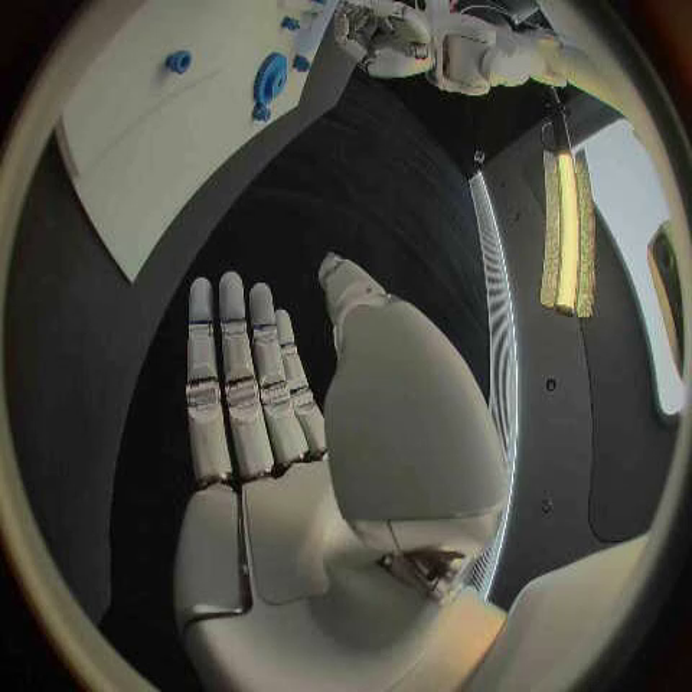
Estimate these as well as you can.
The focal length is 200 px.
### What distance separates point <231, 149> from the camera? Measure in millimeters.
182

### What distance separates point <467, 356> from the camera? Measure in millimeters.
960

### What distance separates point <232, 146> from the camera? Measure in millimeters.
180

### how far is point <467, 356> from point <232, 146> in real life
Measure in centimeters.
118.4

